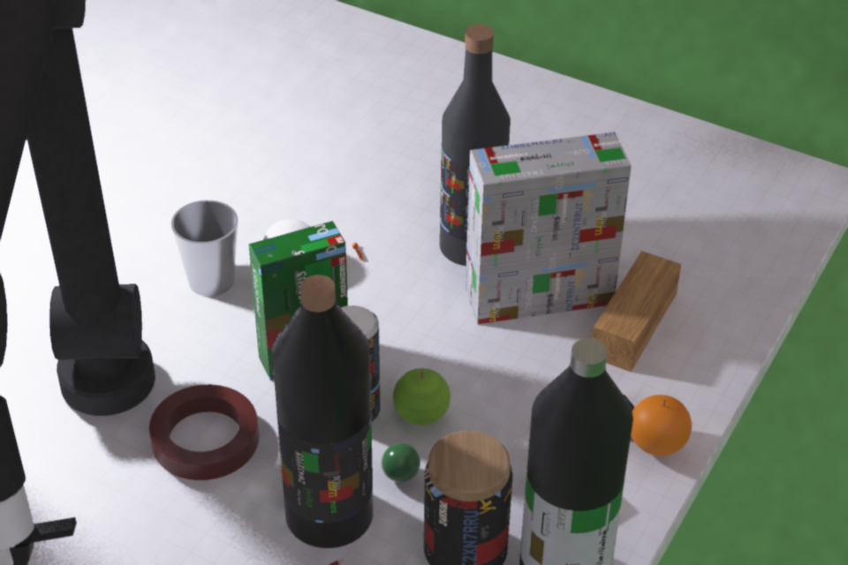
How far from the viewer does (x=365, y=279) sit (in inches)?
72.48

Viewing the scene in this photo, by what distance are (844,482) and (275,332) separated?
1196 mm

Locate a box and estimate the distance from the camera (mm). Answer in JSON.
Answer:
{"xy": [545, 226], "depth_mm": 1707}

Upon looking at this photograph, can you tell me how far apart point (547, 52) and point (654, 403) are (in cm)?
183.7

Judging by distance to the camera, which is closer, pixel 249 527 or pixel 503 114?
pixel 249 527

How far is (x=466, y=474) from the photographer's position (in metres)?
1.45

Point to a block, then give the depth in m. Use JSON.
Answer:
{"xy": [637, 309], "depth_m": 1.740}

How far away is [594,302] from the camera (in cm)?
180.3

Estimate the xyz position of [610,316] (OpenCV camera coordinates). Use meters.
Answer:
(0.203, 0.037, 1.732)

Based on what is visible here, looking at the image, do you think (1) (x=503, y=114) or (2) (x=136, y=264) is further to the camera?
(2) (x=136, y=264)

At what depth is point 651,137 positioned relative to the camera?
6.690ft

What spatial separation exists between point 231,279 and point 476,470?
48.5cm

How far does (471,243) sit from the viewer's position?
175.6 cm

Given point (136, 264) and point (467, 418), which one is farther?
point (136, 264)

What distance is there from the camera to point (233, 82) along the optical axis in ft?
6.95

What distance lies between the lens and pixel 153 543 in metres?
1.56

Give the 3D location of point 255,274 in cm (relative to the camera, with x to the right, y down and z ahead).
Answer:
(-17.3, -0.8, 164.0)

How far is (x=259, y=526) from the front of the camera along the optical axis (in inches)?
62.14

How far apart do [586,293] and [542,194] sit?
0.17 metres
